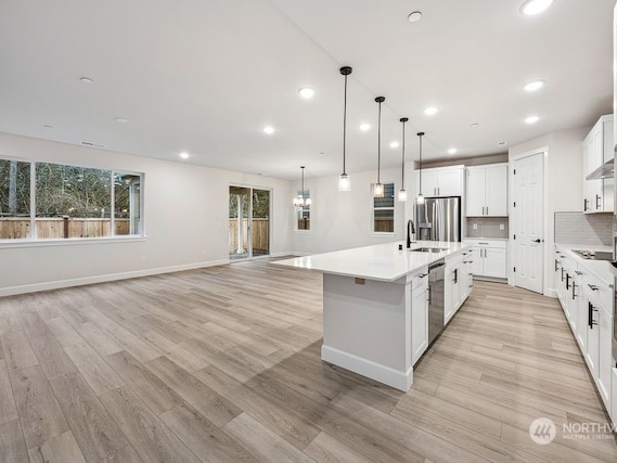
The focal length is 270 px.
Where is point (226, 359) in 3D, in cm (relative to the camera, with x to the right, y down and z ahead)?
(-77, 120, 260)

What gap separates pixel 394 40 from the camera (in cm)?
223

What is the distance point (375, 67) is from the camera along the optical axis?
8.69 feet

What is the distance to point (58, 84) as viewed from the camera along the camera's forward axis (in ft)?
10.0

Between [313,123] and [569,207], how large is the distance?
4363mm

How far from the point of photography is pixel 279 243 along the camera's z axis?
9727 millimetres

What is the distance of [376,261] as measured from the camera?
2.50m

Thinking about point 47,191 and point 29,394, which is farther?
point 47,191

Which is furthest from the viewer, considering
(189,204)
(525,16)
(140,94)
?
(189,204)

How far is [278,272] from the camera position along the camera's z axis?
22.4 feet

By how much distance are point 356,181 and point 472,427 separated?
7.26 m

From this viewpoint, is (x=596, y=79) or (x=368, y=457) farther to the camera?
(x=596, y=79)

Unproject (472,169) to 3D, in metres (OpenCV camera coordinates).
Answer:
(3.65, -1.38, 5.99)

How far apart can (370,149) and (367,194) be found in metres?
2.62

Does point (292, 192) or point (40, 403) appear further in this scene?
point (292, 192)

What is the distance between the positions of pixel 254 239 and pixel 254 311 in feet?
19.2

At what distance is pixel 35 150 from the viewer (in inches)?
200

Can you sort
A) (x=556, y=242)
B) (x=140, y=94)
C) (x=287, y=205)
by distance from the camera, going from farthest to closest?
(x=287, y=205), (x=556, y=242), (x=140, y=94)

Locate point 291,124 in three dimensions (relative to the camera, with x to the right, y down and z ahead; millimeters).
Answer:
(-263, -1663, 4246)

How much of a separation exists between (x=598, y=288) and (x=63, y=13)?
430 centimetres

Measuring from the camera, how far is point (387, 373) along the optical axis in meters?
2.13

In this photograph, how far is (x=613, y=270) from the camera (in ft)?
4.93

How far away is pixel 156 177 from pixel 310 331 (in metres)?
5.57
